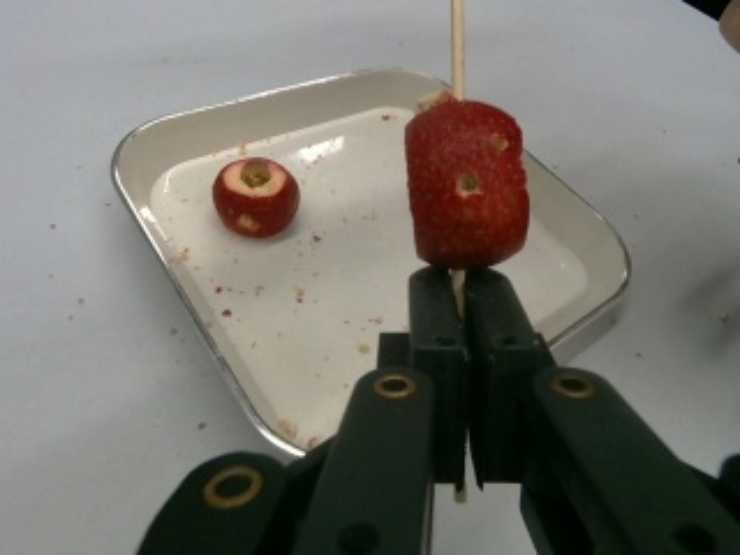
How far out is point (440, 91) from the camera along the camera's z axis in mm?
235

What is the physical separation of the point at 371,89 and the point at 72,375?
0.169 meters

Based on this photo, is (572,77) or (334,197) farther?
(572,77)

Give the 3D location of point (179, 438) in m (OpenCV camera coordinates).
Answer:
(-0.052, 0.044, 0.141)

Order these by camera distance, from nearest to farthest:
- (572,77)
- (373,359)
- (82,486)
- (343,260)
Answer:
1. (82,486)
2. (373,359)
3. (343,260)
4. (572,77)

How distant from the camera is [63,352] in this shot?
15.2cm

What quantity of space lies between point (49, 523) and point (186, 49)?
0.217 metres

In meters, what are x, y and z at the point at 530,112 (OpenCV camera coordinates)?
(0.088, -0.091, 0.270)

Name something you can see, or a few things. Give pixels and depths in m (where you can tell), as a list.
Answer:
- strawberry (468, 183)
- tray (317, 292): 0.173 m

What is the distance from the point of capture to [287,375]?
0.153 metres

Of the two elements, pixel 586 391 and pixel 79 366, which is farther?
pixel 79 366

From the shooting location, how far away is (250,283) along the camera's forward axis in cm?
17.1

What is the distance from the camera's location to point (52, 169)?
194 mm

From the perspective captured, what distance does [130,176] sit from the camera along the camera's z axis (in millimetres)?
181

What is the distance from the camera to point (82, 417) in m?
0.141

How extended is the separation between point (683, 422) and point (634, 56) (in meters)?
0.272

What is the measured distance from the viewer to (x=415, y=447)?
0.058 m

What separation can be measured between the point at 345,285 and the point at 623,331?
0.106m
